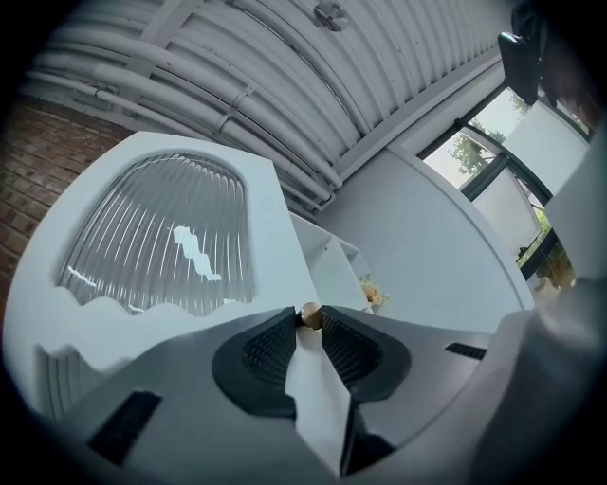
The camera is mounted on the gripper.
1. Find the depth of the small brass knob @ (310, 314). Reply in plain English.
The small brass knob @ (310, 314) is at a depth of 4.1 in.
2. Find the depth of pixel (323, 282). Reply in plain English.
Pixel (323, 282) is at a depth of 23.2 in.
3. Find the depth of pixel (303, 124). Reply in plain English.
Pixel (303, 124) is at a depth of 41.9 in.
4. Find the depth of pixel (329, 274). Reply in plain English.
Pixel (329, 274) is at a depth of 23.0 in.
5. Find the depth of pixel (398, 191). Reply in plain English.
Pixel (398, 191) is at a depth of 40.5 in.
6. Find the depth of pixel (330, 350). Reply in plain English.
Pixel (330, 350) is at a depth of 3.5 in.
